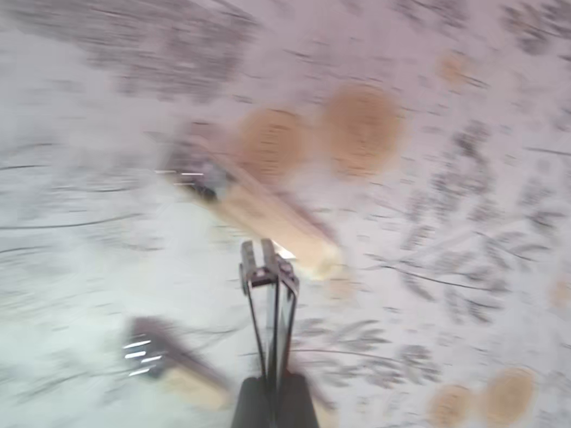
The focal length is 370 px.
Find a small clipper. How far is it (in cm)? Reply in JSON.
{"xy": [200, 170], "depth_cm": 15.6}
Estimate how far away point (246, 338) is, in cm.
17.6
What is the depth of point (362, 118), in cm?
16.8
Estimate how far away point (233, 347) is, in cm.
17.5
